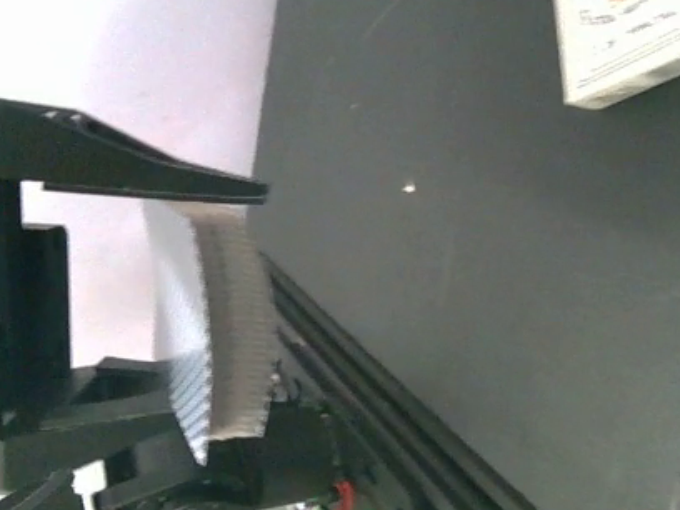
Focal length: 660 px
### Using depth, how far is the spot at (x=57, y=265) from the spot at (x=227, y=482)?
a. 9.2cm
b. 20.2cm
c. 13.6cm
b. 20.2cm

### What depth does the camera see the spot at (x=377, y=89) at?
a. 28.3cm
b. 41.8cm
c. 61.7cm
b. 41.8cm

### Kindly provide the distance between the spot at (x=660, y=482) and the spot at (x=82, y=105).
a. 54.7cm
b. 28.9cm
a. 54.7cm

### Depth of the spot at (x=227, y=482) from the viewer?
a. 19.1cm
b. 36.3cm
b. 36.3cm

